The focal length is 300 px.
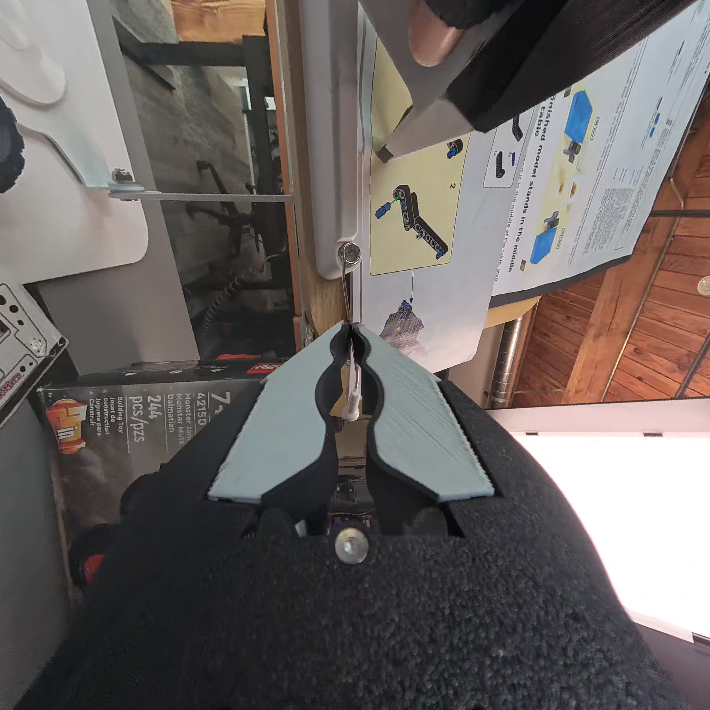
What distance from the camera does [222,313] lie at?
1.955 m

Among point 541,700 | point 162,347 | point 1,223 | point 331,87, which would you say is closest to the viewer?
point 541,700

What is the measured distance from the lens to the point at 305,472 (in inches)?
2.68

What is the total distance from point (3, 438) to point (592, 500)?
1.708 feet

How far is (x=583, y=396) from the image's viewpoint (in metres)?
2.974

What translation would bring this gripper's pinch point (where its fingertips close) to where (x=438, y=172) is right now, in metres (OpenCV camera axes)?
(0.044, -0.082, 0.005)

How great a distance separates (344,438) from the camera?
4800 mm

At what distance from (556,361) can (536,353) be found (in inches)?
14.82

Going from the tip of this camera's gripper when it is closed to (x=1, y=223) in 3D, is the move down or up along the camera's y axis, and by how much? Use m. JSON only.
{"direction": "up", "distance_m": 0.047}

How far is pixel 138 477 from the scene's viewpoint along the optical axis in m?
0.160

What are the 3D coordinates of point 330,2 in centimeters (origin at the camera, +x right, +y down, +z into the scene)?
(-0.8, -11.3, 9.6)

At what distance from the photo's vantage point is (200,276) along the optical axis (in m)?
1.810

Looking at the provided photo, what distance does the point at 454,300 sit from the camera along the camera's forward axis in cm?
21.0

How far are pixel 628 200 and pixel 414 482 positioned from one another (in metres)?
0.395

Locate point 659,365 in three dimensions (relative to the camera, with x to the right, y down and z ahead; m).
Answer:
(2.489, 0.089, 2.431)

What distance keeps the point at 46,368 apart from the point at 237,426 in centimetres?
15.8

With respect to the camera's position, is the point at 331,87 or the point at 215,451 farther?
the point at 331,87

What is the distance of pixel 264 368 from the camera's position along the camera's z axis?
177 millimetres

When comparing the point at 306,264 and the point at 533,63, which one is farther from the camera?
the point at 306,264

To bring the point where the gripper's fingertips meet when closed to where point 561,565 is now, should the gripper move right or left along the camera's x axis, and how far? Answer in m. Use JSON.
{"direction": "right", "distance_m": 0.037}

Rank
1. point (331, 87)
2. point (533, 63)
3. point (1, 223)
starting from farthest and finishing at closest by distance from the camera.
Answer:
point (1, 223) > point (331, 87) > point (533, 63)

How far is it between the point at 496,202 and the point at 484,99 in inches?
5.19

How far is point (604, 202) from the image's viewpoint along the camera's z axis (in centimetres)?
26.3

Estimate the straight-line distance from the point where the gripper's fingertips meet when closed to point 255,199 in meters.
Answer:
0.095

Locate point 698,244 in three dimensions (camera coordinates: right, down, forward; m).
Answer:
(2.478, -0.796, 2.148)

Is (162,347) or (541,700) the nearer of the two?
(541,700)

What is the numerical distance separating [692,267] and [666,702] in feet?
10.890
